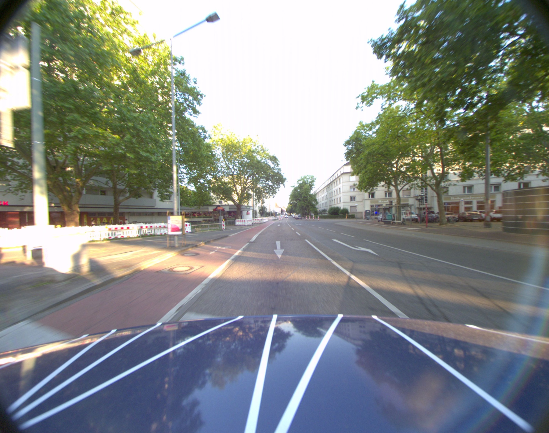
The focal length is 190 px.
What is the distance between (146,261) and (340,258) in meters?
7.13

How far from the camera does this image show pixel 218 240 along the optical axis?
13177 mm

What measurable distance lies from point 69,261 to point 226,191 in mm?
25567

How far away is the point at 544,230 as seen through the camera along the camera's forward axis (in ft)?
33.9

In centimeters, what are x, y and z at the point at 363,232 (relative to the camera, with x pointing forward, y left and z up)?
(1904, -864, -131)

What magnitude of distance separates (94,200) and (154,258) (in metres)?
31.1

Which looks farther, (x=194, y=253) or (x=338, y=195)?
(x=338, y=195)

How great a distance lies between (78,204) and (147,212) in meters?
18.5

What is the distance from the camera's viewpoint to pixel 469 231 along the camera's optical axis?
1523 cm

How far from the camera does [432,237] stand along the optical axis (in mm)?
13855

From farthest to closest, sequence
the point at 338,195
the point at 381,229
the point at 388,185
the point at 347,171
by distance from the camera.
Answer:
the point at 338,195
the point at 347,171
the point at 388,185
the point at 381,229

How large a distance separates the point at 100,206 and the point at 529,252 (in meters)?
43.4

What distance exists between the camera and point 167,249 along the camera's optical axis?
905cm

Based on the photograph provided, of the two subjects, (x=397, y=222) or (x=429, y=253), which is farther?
(x=397, y=222)

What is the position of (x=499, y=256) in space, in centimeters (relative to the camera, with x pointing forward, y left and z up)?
(791, -917, -156)

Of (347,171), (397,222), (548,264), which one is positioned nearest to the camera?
(548,264)

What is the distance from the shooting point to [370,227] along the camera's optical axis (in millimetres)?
24560

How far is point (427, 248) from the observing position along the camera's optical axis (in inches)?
379

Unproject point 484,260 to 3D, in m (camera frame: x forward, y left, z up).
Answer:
(7.08, -7.67, -1.55)

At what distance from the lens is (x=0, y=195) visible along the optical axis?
2135 cm

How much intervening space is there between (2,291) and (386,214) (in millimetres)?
30262

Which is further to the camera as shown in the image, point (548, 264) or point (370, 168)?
point (370, 168)

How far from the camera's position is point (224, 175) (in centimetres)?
4438
